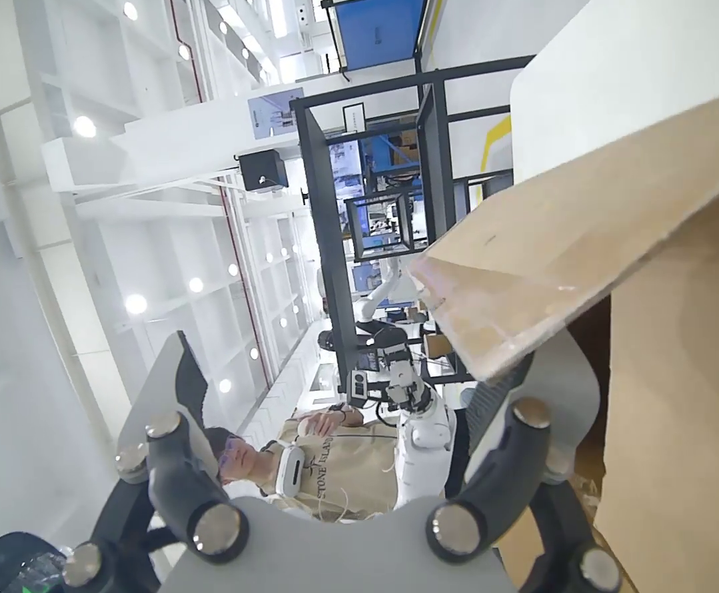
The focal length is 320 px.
Pixel [82, 459] has a depth from the camera of 2.89 m.
The photo places pixel [253, 118] at a depth of 3.46 m.
Between pixel [110, 283] and pixel [212, 255], the more distant from the lens is pixel [212, 255].
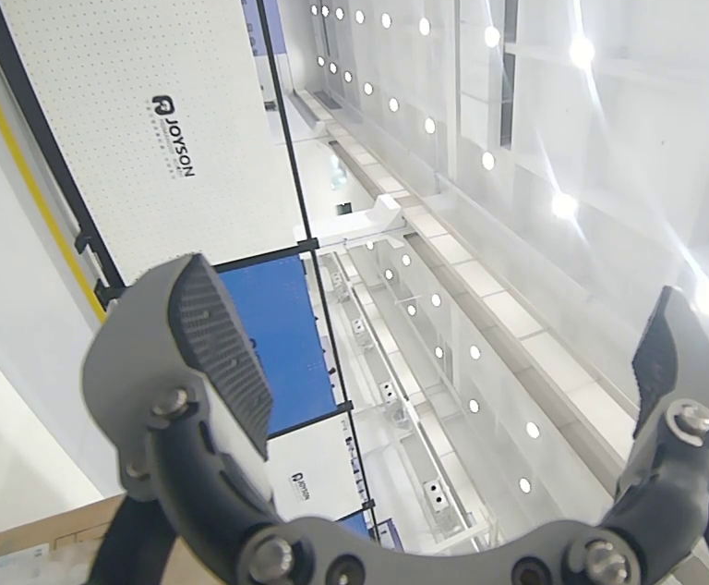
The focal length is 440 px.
Pixel [666, 64] has a depth from the camera of 3.34 m.
The photo places pixel [44, 189] at a depth of 2.06 m.
Between pixel [474, 214] and pixel [19, 574], the more distant from the lens is pixel [474, 214].
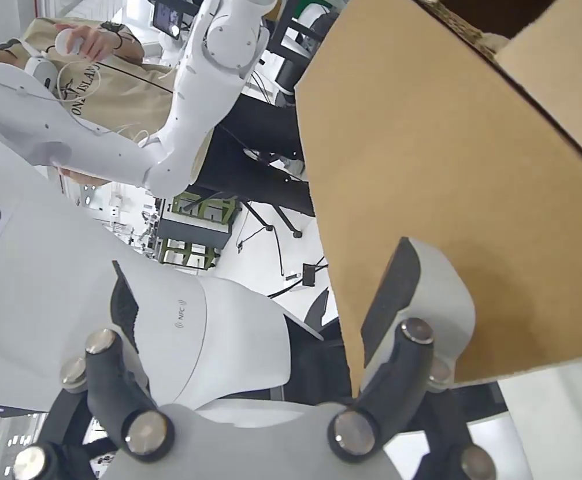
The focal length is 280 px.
Pixel [47, 469] has a depth from the camera of 0.06 m.
The photo places pixel [268, 214] at a depth of 2.20 m.
Between pixel [282, 468] and pixel [558, 95], the more distant from the lens is pixel [558, 95].
